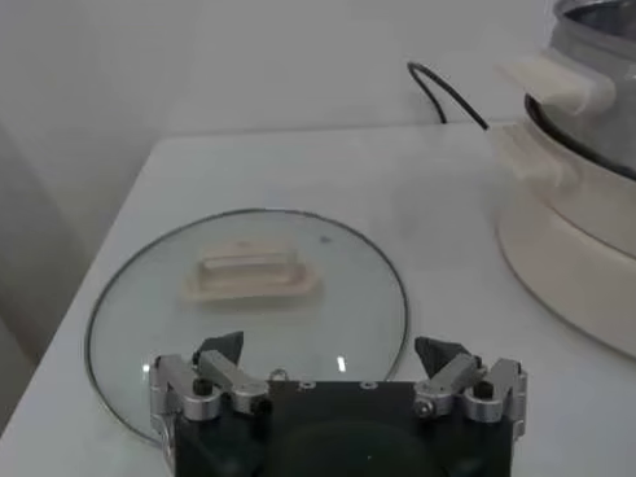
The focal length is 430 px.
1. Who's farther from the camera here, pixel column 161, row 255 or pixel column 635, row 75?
pixel column 161, row 255
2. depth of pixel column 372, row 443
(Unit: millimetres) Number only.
126
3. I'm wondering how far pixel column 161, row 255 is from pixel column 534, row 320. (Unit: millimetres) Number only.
362
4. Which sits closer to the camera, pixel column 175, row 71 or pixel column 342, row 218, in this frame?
pixel column 342, row 218
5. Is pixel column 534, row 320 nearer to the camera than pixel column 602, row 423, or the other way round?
pixel column 602, row 423
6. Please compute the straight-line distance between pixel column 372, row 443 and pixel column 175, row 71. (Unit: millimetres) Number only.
603
